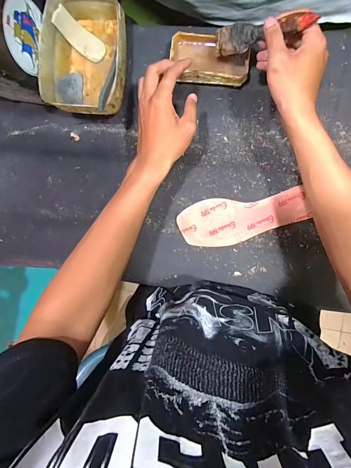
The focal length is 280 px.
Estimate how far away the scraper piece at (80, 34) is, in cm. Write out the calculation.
Opposite edges: (53, 12), (103, 58)
True span across the line of sight ≈ 11.6 cm
Span in pixels = √((103 − 53)² + (58 − 12)²) = 68 px
Distance from the camera = focal length × true span / span in pixels = 280 × 11.6 / 68 = 47.8 cm
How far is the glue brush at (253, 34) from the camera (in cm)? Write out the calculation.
Opposite edges: (216, 42), (317, 21)
True span across the line of sight ≈ 13.9 cm
Span in pixels = √((317 − 216)² + (42 − 21)²) = 103 px
Distance from the camera = focal length × true span / span in pixels = 280 × 13.9 / 103 = 37.8 cm
